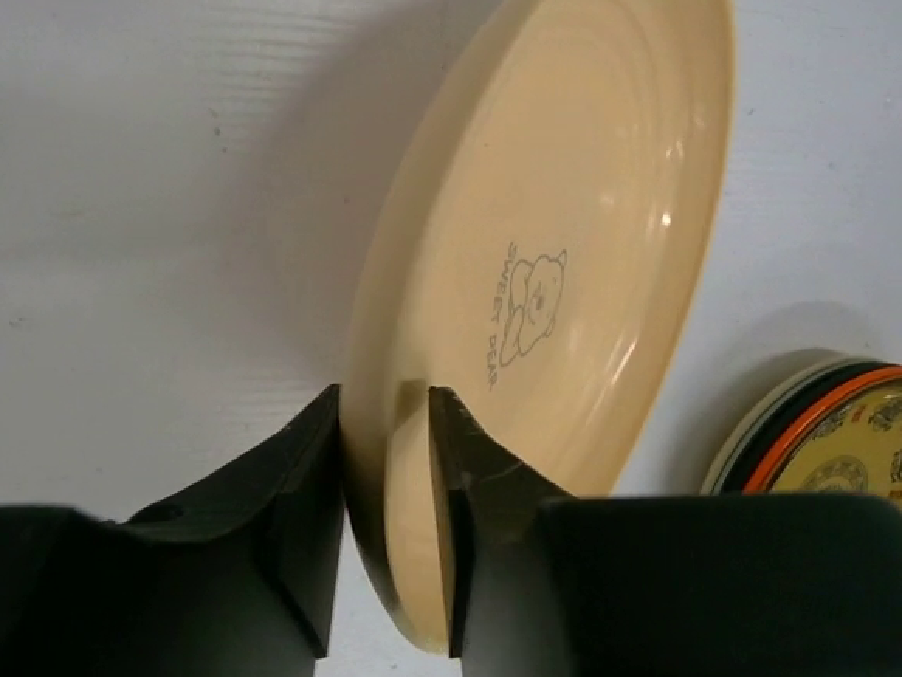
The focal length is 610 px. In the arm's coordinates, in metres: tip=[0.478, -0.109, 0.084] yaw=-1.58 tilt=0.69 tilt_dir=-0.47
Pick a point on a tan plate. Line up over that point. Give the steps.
Tan plate: pixel (535, 259)
Going straight down, the gripper lands at: (386, 397)
Gap right in the picture ≈ 0.064 m
Gap up in the picture ≈ 0.024 m
Picture right, in the arm's axes = (cos(yaw), sin(yaw)) = (cos(-1.58), sin(-1.58)) = (-0.009, -1.000)
Picture up, in the arm's axes = (-sin(yaw), cos(yaw)) = (1.000, -0.009)
Move = gap right × picture right + gap up × picture up = 0.064 × (-0.009, -1.000) + 0.024 × (1.000, -0.009) = (0.023, -0.064) m
Target = tip + move = (0.478, -0.109) + (0.023, -0.064) = (0.501, -0.173) m
Length of the move = √(0.023² + (-0.064)²) = 0.068 m
Lined up already (within 0.02 m)? 0.068 ≥ 0.02, so no
